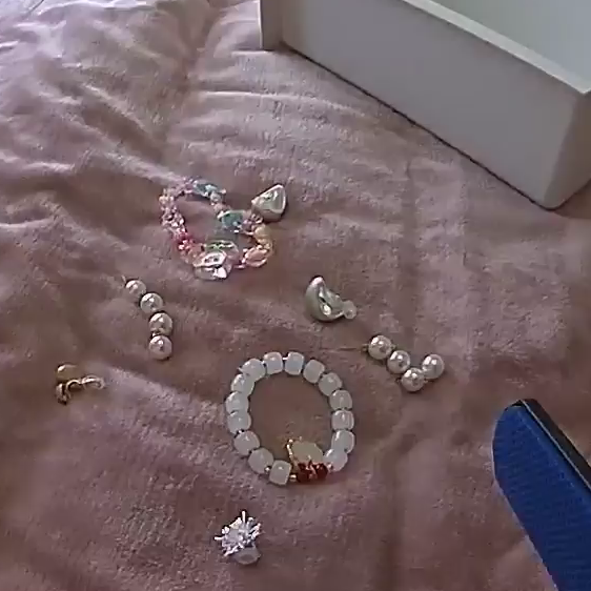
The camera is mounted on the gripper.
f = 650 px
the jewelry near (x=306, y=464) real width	0.06 m
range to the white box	0.33 m
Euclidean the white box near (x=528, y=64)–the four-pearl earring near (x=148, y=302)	0.25 m
